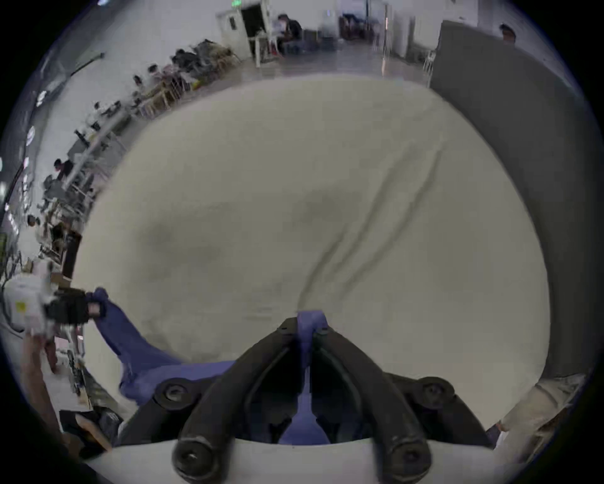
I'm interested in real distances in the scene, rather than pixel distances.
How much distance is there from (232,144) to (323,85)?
518mm

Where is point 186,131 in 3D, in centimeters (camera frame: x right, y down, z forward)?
(-52.2, -50.0, 59.7)

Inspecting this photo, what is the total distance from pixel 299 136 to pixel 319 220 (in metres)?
0.270

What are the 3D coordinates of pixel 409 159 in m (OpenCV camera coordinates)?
(0.264, -0.203, 0.357)

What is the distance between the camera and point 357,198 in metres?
0.333

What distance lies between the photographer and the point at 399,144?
38.2 centimetres

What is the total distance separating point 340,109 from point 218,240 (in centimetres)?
54.4

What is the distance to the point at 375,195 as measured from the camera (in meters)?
0.330

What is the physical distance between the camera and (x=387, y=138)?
0.394m

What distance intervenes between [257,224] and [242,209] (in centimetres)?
5.5

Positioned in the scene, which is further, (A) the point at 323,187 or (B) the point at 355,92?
(B) the point at 355,92

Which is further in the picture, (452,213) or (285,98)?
(285,98)

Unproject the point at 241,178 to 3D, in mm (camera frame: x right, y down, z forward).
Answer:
(-145, -154, 398)

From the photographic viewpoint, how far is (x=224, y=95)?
2.399ft

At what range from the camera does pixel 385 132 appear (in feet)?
1.327

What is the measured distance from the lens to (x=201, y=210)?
0.390 m

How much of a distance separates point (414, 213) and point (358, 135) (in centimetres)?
25.5

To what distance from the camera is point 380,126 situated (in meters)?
0.418

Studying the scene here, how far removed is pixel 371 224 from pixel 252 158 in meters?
0.336

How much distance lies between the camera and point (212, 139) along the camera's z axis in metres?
0.507

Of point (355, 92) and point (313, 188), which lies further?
point (355, 92)
